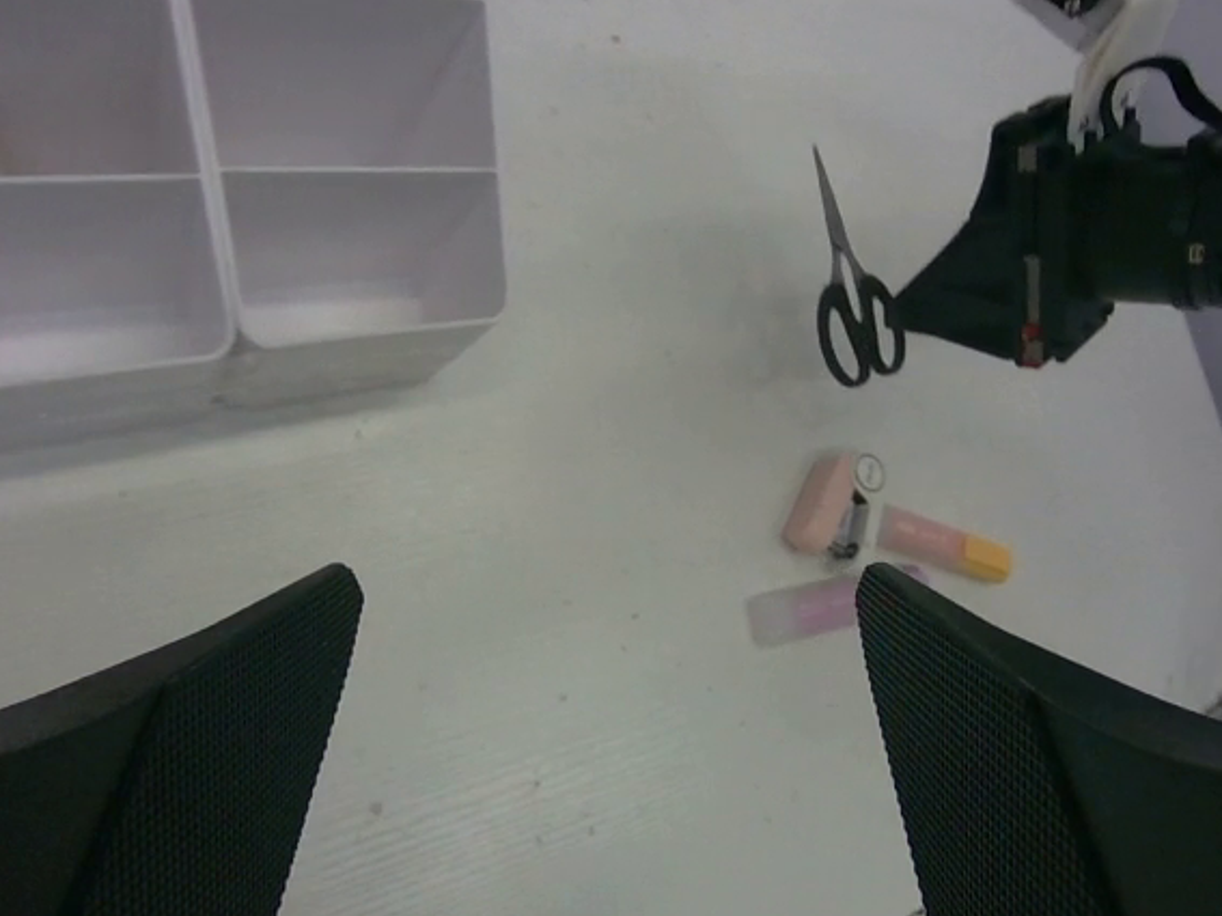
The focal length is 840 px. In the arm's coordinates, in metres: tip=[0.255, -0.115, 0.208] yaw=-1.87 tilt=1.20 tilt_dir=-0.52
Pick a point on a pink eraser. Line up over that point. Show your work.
Pink eraser: at (828, 492)
Spot straight below the gripper: (348, 680)
Error right in the picture ~ 0.224 m
Error up in the picture ~ 0.101 m
Picture right, in the arm's axes = (cos(yaw), sin(yaw)) = (cos(-1.87), sin(-1.87)) = (-0.295, -0.956)
Picture up, in the arm's axes = (-sin(yaw), cos(yaw)) = (0.956, -0.295)
Move = error right * picture right + error up * picture up = 0.224 * (-0.295, -0.956) + 0.101 * (0.956, -0.295) = (0.030, -0.244) m
Target = tip + move = (0.255, -0.115) + (0.030, -0.244) = (0.285, -0.359) m
Length of the move = sqrt(0.030**2 + (-0.244)**2) = 0.246 m
Lined up before moving (within 0.02 m)? 0.246 >= 0.02, so no
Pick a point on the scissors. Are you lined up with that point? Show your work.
Scissors: at (861, 324)
Spot straight below the gripper: (348, 680)
Error right in the picture ~ 0.209 m
Error up in the picture ~ 0.171 m
Picture right, in the arm's axes = (cos(yaw), sin(yaw)) = (cos(-1.87), sin(-1.87)) = (-0.295, -0.956)
Picture up, in the arm's axes = (-sin(yaw), cos(yaw)) = (0.956, -0.295)
Move = error right * picture right + error up * picture up = 0.209 * (-0.295, -0.956) + 0.171 * (0.956, -0.295) = (0.102, -0.250) m
Target = tip + move = (0.255, -0.115) + (0.102, -0.250) = (0.357, -0.365) m
Length of the move = sqrt(0.102**2 + (-0.250)**2) = 0.270 m
Lined up (within 0.02 m)? 0.270 >= 0.02, so no
